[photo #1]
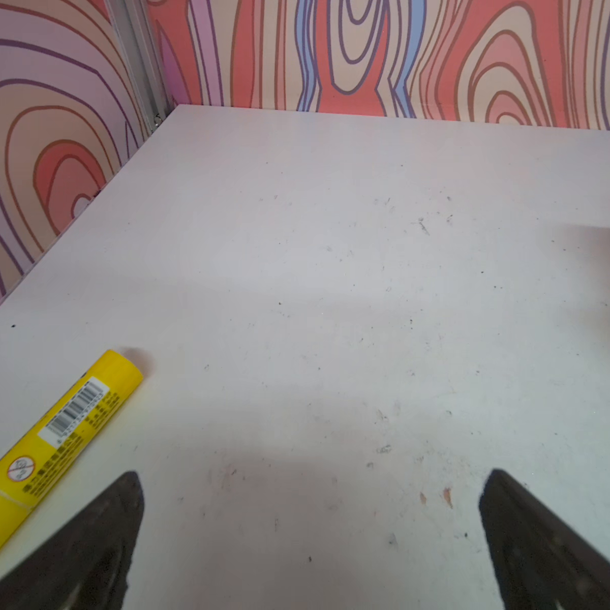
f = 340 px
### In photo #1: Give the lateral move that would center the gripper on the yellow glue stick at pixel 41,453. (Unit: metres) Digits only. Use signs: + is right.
-0.124

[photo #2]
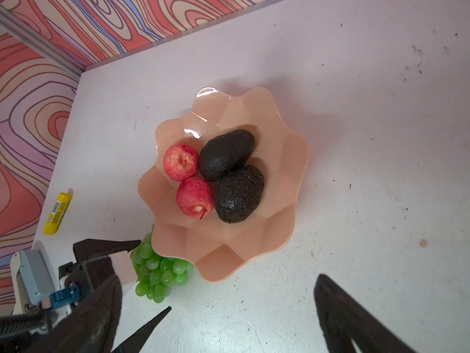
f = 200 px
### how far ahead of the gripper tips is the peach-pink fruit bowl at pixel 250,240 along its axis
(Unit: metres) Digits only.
0.138

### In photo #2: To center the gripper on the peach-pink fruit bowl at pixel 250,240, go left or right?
right

